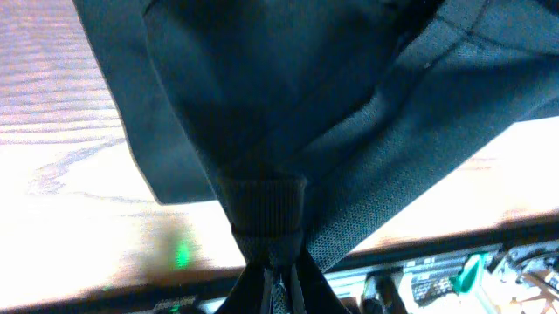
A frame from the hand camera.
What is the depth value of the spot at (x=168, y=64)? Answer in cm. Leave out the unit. 17.5
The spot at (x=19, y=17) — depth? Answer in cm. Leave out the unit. 15.4
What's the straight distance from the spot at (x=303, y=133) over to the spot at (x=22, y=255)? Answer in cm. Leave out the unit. 28.9
